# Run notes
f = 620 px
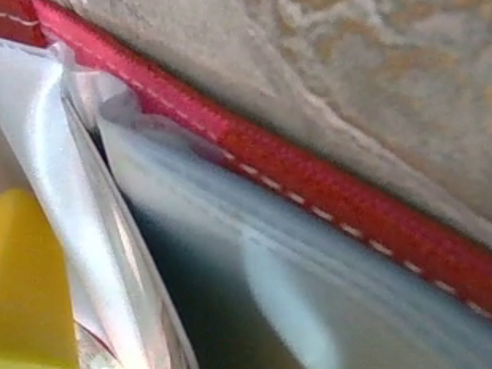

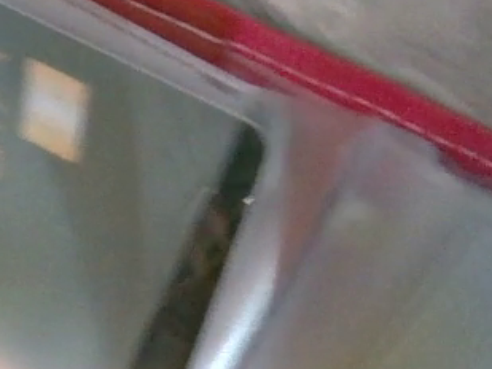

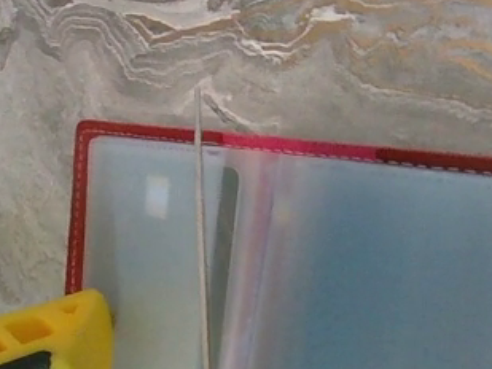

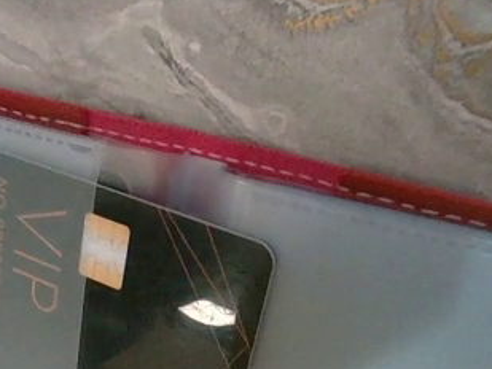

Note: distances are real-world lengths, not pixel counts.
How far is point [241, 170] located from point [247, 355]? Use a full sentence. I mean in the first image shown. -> Between point [241, 170] and point [247, 355], the distance is 2.6 centimeters.
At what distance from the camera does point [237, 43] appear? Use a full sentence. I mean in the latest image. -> Point [237, 43] sits 9.6 centimeters from the camera.
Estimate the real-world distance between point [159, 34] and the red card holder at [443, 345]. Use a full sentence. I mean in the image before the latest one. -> The 3D distance between point [159, 34] and the red card holder at [443, 345] comes to 11.2 centimeters.
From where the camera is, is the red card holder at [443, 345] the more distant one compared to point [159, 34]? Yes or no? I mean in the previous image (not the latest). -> no
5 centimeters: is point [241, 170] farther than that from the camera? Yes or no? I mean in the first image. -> yes
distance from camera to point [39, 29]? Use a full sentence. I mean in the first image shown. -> Point [39, 29] appears at a camera distance of 8.5 centimeters.
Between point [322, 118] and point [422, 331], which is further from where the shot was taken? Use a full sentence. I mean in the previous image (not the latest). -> Of the pair point [422, 331] and point [322, 118], the one farther out is point [322, 118].
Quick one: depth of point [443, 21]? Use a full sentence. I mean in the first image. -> Seen from the camera, point [443, 21] lies at a depth of 4.0 centimeters.
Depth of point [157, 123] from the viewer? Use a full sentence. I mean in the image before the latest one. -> In camera coordinates, point [157, 123] has a depth of 17.7 centimeters.
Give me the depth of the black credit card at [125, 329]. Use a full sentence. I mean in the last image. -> The distance between the lens and the black credit card at [125, 329] is 10.9 centimeters.
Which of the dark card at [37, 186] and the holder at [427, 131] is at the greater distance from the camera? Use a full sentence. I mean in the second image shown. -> Between the dark card at [37, 186] and the holder at [427, 131], the more distant from the lens is the dark card.
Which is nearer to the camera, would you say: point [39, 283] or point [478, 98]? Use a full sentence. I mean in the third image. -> Of point [39, 283] and point [478, 98], nearest the camera position is point [478, 98].
